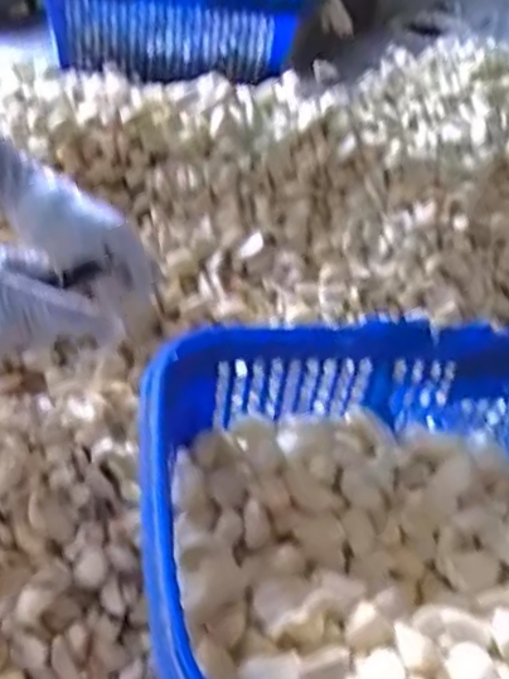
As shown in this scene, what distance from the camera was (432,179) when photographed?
2.481 ft

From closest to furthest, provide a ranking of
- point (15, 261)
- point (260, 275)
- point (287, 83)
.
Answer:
point (15, 261) < point (260, 275) < point (287, 83)

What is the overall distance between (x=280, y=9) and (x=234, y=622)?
0.776 m

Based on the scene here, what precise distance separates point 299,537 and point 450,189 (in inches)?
17.79

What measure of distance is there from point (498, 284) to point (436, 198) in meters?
0.111

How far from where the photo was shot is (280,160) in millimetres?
762

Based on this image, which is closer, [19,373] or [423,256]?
[19,373]

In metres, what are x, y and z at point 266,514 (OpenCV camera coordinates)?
(0.006, 0.096, 0.414)

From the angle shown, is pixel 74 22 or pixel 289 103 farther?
pixel 74 22

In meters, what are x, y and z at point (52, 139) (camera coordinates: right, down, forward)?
(-0.192, -0.188, 0.732)

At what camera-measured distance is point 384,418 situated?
488 millimetres

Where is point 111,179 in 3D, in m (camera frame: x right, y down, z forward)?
(-0.138, -0.151, 0.741)

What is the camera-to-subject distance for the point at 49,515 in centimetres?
47.0

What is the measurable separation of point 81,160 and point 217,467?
399mm

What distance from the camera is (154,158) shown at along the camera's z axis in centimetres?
75.4

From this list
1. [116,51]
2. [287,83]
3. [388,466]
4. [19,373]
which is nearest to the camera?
[388,466]

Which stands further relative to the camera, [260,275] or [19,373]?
[260,275]

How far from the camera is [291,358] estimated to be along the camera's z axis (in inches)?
17.66

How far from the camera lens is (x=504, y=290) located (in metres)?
0.762

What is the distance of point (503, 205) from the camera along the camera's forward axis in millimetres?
848

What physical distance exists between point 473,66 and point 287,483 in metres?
0.782

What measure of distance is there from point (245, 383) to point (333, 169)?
0.373 metres

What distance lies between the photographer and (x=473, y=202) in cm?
77.5
